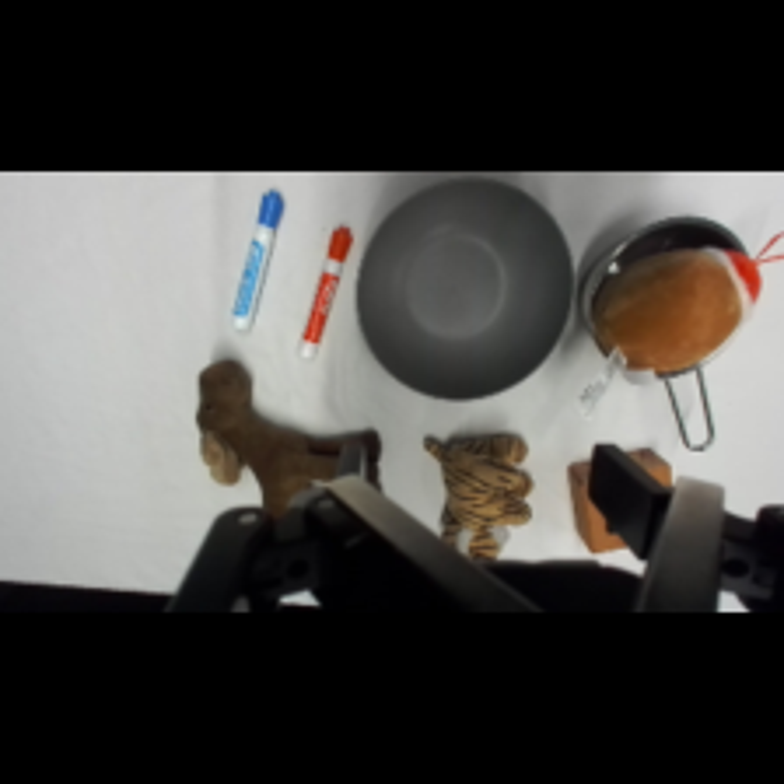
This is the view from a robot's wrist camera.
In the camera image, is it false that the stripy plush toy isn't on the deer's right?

yes

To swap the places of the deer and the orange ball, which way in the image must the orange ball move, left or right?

left

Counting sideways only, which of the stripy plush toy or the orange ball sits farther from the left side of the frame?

the orange ball

